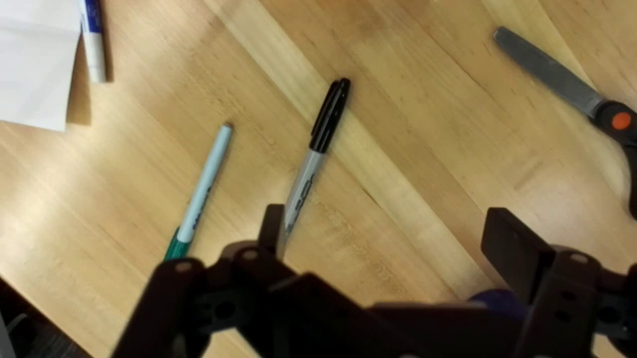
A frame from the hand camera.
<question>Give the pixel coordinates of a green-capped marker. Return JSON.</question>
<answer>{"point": [204, 184]}</answer>
